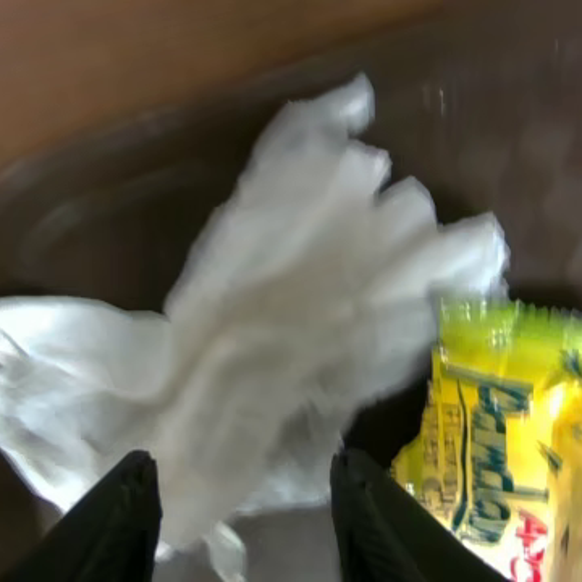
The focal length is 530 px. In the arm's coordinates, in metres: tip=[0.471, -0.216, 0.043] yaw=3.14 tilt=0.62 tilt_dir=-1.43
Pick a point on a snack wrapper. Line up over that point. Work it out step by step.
Snack wrapper: pixel (511, 466)
Going straight down, the gripper lands at: (251, 447)
Offset right in the picture ≈ 0.062 m
Offset up in the picture ≈ -0.003 m
Picture right, in the arm's axes = (cos(yaw), sin(yaw)) = (cos(3.14), sin(3.14)) = (-1.000, 0.002)
Picture up, in the arm's axes = (-sin(yaw), cos(yaw)) = (-0.002, -1.000)
Move = offset right × picture right + offset up × picture up = 0.062 × (-1.000, 0.002) + (-0.003) × (-0.002, -1.000) = (-0.062, 0.003) m
New position = tip + move = (0.471, -0.216) + (-0.062, 0.003) = (0.409, -0.213) m
Distance to move = √((-0.062)² + 0.003²) = 0.062 m
Lined up before moving (within 0.02 m)? 0.062 ≥ 0.02, so no
